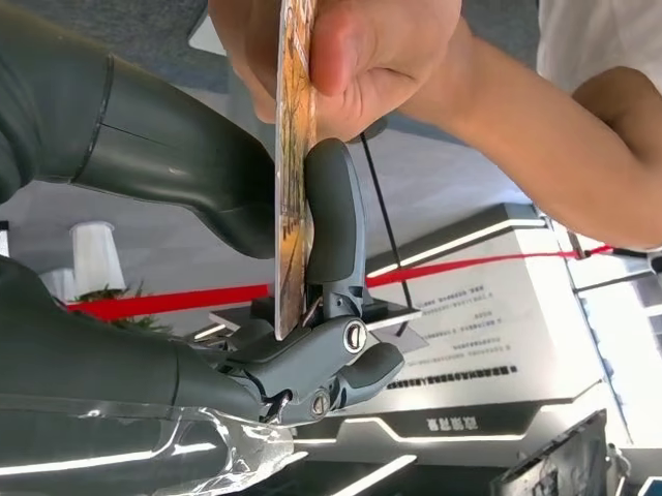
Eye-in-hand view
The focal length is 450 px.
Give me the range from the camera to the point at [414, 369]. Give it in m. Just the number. 6.48
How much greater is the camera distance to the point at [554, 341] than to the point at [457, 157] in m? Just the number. 1.93
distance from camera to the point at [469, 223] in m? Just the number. 5.89
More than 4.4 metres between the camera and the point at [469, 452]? yep
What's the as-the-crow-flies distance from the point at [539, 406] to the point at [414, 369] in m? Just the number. 1.66
